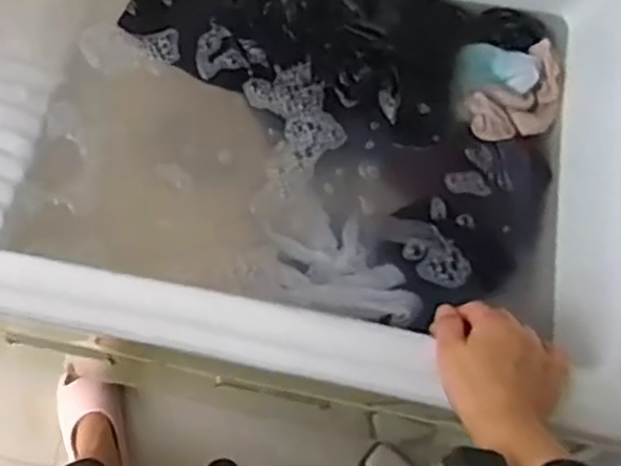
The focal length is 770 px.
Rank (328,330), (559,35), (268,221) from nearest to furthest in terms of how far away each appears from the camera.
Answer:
(328,330) < (268,221) < (559,35)

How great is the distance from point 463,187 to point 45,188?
39.5 centimetres

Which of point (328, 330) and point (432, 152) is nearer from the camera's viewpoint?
point (328, 330)

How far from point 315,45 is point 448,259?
0.247 metres

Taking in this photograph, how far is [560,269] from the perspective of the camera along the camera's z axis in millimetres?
734

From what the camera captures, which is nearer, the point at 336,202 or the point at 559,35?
the point at 336,202

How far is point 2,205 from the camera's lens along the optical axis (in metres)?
0.672

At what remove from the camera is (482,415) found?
0.553 m

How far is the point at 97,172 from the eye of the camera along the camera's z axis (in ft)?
2.358

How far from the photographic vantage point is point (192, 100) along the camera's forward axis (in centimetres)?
75.2

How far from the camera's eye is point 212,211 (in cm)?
72.4

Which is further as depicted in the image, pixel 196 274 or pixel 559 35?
pixel 559 35

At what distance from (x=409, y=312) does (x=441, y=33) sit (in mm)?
291

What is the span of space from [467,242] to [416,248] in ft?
0.149

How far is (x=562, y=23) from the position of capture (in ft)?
2.659

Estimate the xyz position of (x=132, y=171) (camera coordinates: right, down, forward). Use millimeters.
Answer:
(-174, -60, 726)

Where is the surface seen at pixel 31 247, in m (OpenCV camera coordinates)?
(-0.256, 0.013, 0.674)

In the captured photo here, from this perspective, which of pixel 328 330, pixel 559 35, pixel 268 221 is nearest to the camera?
pixel 328 330

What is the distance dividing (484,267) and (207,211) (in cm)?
25.5

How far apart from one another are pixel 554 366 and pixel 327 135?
11.35 inches

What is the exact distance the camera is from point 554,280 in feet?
2.406

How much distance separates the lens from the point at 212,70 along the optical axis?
761 millimetres

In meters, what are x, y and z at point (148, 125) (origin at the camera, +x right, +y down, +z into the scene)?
(-0.162, -0.107, 0.740)
